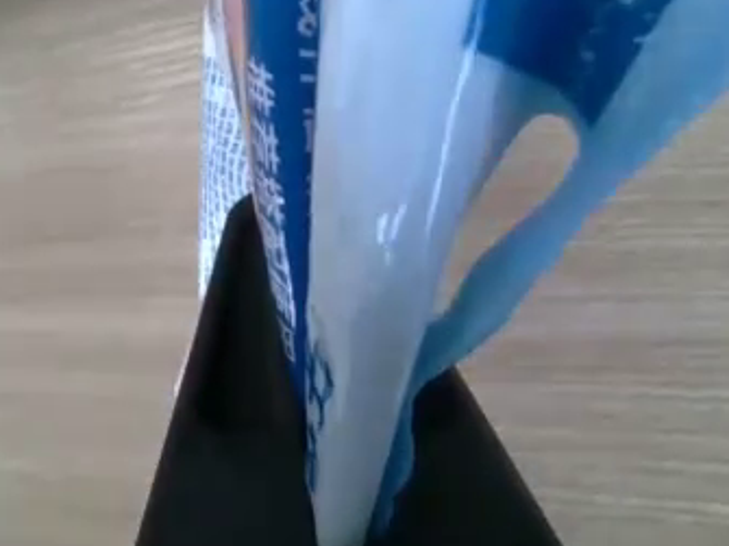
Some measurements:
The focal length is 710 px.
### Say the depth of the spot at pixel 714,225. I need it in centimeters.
Maybe 25 centimeters.

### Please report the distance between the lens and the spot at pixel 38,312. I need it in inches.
Close to 12 inches.

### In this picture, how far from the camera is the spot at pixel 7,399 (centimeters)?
It's 32 centimeters away.

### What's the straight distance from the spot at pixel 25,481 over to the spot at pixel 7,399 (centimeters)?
Somewhere around 4 centimeters.

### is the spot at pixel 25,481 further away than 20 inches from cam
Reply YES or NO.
NO.

